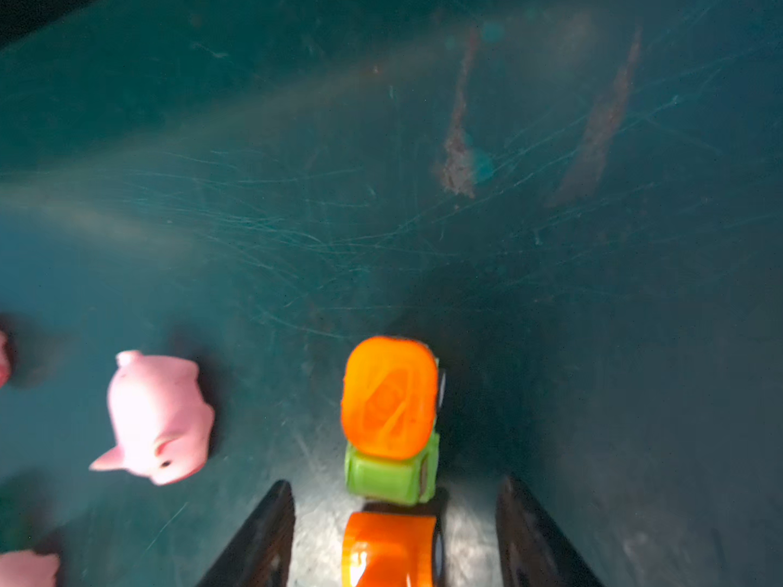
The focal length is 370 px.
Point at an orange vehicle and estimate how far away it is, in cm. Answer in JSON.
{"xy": [390, 576], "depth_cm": 10.0}
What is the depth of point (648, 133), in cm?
11.4
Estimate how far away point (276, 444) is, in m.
0.14
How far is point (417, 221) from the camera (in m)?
0.13
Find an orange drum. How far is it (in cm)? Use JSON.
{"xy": [390, 419], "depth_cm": 9.7}
